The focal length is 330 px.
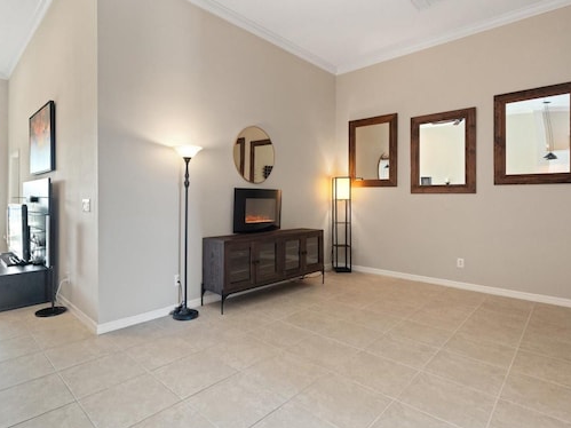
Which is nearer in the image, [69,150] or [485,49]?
[69,150]

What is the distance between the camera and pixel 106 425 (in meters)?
1.63

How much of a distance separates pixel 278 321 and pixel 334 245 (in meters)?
2.55

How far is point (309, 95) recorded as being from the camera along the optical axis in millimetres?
5028

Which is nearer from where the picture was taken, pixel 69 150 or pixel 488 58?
pixel 69 150

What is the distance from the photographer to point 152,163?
309 centimetres

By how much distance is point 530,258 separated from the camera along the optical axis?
3959 mm

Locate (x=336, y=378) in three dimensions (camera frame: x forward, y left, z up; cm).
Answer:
(217, -32, -104)

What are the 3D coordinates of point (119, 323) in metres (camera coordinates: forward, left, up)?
(2.85, 1.46, -0.96)

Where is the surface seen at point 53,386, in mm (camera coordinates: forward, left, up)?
(1947, 1410, -1043)

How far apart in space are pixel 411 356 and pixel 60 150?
151 inches

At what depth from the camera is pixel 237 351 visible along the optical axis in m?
2.48

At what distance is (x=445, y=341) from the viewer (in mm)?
2793

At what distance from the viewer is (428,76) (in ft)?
15.2

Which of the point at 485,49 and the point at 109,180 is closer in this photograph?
the point at 109,180

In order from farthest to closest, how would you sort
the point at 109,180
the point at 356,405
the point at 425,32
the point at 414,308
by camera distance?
the point at 425,32 → the point at 414,308 → the point at 109,180 → the point at 356,405

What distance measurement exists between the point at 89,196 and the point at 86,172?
24 cm

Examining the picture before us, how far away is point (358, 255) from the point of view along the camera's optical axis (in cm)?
535

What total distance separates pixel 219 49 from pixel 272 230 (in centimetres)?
224

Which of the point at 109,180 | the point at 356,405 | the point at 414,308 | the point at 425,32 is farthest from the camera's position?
the point at 425,32

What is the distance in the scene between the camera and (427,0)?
145 inches

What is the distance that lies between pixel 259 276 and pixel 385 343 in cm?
149

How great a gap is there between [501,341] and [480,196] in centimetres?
201
